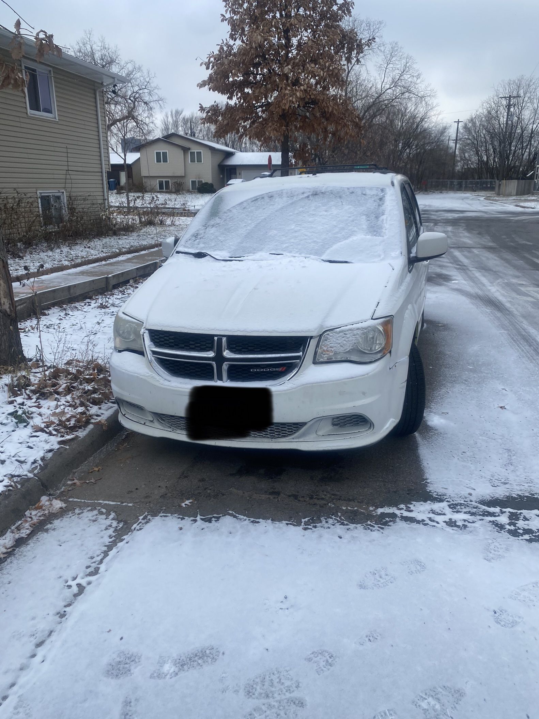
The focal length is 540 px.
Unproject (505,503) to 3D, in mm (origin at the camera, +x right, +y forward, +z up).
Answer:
(1356, 3127, -824)

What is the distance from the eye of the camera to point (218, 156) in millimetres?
56000

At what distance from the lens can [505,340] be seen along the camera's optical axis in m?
6.27

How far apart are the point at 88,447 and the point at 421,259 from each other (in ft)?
9.27

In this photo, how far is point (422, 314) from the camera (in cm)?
544

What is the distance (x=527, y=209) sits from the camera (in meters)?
31.5

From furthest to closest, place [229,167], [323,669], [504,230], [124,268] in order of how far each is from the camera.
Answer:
1. [229,167]
2. [504,230]
3. [124,268]
4. [323,669]

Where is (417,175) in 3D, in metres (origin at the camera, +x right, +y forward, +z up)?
(19.00, 69.69, 23.56)

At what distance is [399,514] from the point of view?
9.99 ft

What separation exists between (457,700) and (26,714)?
1.53 metres

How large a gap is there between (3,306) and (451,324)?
5.17 meters

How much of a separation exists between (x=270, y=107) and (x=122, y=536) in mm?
11999

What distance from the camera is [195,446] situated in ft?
12.8

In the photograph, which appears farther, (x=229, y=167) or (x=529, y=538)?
(x=229, y=167)

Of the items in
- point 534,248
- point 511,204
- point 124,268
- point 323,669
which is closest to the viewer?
point 323,669

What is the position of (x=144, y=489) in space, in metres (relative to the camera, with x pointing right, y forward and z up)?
(-0.78, 3.39, -0.81)

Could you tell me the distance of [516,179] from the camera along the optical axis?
5838cm

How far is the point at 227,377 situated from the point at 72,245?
11.3m

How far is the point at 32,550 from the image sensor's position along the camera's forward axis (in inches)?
112

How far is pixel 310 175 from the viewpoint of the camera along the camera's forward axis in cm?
508

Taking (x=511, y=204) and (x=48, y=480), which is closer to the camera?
(x=48, y=480)

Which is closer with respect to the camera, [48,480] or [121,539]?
[121,539]

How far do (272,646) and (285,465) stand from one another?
5.07 ft
